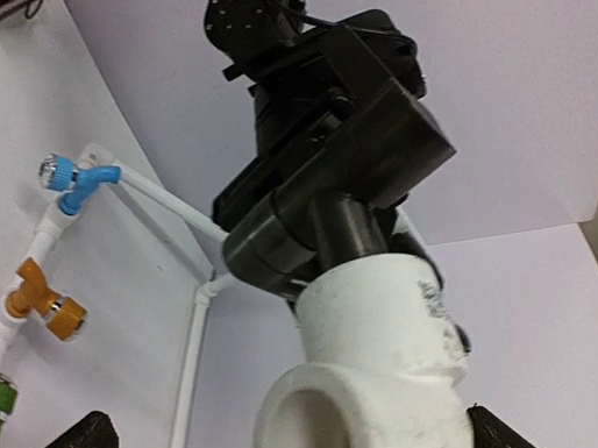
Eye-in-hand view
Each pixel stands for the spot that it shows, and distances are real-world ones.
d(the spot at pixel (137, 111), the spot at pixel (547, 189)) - 87 centimetres
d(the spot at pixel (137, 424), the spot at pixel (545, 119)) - 91 centimetres
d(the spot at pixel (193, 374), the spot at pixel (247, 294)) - 26 centimetres
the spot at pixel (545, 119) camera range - 66 centimetres
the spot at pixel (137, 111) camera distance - 69 centimetres
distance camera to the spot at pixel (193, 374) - 73 centimetres
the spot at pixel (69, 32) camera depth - 52 centimetres
